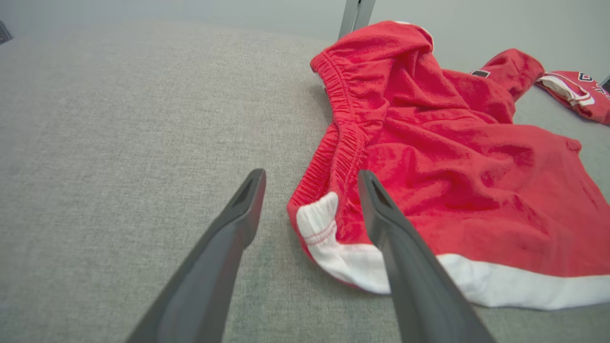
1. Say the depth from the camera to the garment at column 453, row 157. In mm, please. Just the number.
171
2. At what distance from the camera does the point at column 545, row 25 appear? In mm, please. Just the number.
667
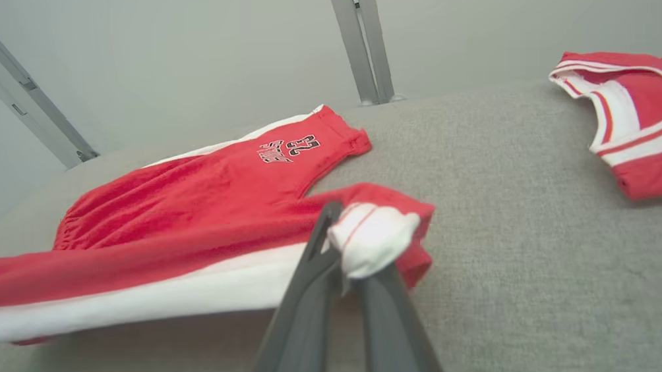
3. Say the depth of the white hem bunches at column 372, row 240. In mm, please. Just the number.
78
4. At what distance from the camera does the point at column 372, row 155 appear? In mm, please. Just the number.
295
